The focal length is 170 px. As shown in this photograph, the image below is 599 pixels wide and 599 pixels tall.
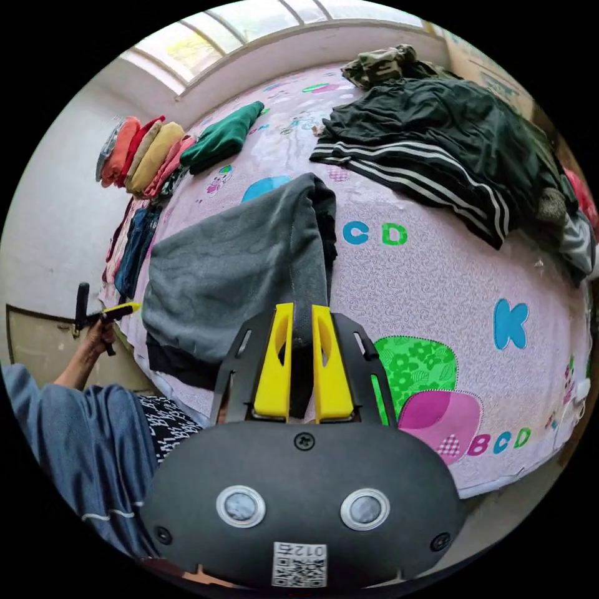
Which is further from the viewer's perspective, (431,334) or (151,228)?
(151,228)

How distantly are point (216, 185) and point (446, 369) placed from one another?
0.841 m

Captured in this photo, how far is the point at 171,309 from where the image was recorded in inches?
16.26

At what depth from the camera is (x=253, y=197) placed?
1.413 ft

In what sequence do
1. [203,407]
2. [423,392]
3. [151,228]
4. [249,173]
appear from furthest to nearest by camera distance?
[151,228] > [249,173] > [203,407] > [423,392]

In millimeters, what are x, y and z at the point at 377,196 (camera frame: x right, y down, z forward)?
(165, -224, 303)

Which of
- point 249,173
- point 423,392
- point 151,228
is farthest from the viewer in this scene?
point 151,228

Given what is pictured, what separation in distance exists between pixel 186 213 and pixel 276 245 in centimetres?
56.3

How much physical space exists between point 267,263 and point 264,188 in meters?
0.274

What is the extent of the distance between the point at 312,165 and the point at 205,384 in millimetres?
627

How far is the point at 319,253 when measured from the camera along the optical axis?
0.276 meters

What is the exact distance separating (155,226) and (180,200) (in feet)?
0.777

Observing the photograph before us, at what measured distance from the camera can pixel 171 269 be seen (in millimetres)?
442

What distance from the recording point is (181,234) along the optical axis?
1.431ft

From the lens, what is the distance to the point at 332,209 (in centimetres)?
32.2

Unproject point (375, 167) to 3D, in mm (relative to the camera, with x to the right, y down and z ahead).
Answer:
(179, -316, 309)

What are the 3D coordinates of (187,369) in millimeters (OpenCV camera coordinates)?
(-291, 171, 388)

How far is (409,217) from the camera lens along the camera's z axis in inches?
10.74

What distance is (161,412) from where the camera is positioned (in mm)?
283

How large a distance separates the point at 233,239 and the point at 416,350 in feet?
1.373

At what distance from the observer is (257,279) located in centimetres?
31.9

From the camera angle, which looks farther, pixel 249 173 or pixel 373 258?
pixel 249 173

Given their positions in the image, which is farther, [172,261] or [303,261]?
[172,261]
